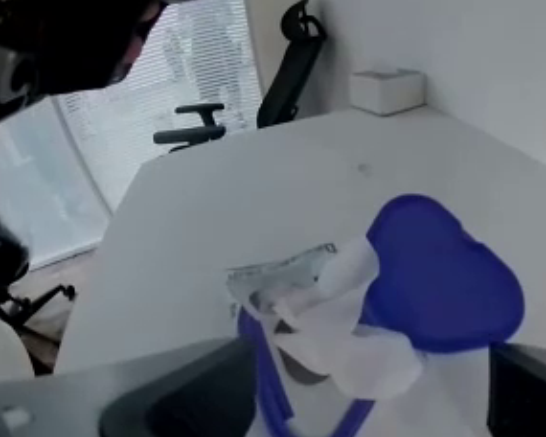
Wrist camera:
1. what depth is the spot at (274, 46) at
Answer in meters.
1.294 meters.
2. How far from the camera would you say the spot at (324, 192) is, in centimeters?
34.4 centimeters.
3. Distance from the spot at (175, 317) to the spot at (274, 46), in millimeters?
1379 millimeters.
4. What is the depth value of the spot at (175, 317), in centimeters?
25.5 centimeters.
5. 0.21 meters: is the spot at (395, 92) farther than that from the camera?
Yes.
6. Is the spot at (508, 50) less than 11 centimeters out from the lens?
No.
